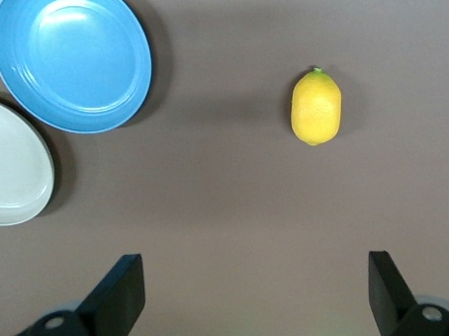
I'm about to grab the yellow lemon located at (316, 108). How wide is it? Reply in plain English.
The yellow lemon located at (316, 108) measures 5.7cm across.
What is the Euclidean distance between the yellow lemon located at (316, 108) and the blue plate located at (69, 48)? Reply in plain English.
The distance separating the yellow lemon located at (316, 108) and the blue plate located at (69, 48) is roughly 31.7cm.
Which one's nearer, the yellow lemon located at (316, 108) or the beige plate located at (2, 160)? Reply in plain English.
Of the yellow lemon located at (316, 108) and the beige plate located at (2, 160), nearest the camera position is the yellow lemon.
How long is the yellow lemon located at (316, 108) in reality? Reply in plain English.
At its longest, the yellow lemon located at (316, 108) measures roughly 9.2cm.
